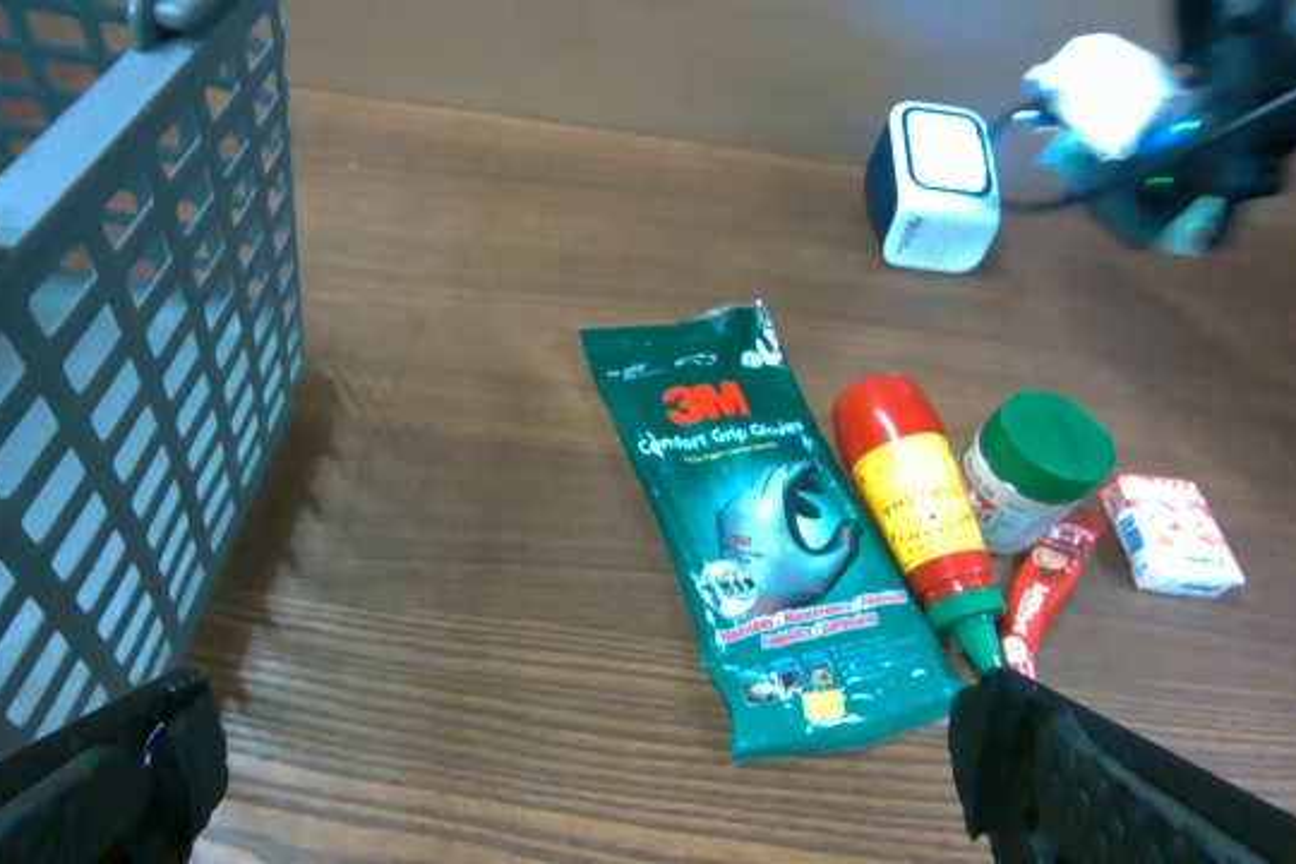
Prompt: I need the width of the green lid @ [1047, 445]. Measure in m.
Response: approx. 0.063 metres

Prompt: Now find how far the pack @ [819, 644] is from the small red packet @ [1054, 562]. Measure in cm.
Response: approx. 17.4 centimetres

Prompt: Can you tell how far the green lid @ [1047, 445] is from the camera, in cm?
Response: approx. 42.6 centimetres

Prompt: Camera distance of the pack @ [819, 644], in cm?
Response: approx. 39.9 centimetres

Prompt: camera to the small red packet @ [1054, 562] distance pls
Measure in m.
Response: approx. 0.462 metres

